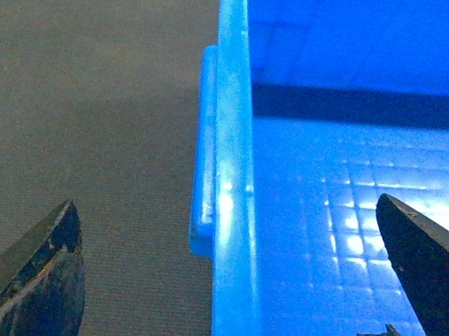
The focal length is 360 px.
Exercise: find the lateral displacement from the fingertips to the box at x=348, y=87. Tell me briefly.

Just about 14.9 cm to the right.

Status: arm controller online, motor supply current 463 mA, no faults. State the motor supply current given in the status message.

463 mA

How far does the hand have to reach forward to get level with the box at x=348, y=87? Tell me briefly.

26.5 cm along the approach axis.

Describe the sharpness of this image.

Slightly soft and blurry

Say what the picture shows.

A close view of part of a glossy blue plastic container on a grey-brown surface, with dark gripper fingers at the left and right edges.

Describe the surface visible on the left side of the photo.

A plain grey-brown surface

